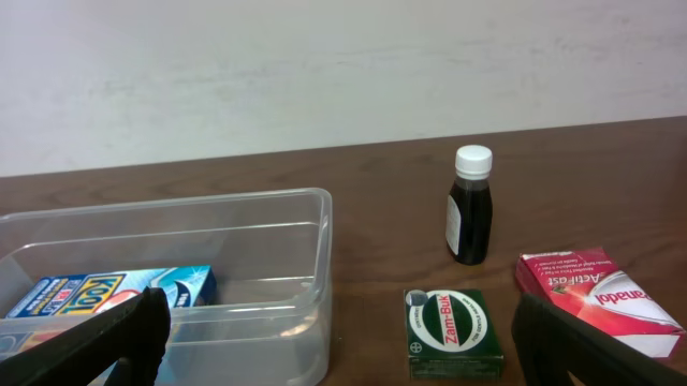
To slide the red box at (575, 278) toward the centre of the photo, which side of it should you push on, right or left?
Right
Is less or more of the white cap at (473, 154) found on the photo's right half than on its left half?
More
If this picture were rotated 90 degrees clockwise, which of the bottle at (468, 212) or the white cap at (473, 154) would be further left?
The bottle
Suppose the image is cut in two down the middle and only the right piece is saved. Is the red box at (575, 278) in the saved piece?
Yes
Would a person facing the camera need to reach to their left to get the bottle at (468, 212)?
Yes
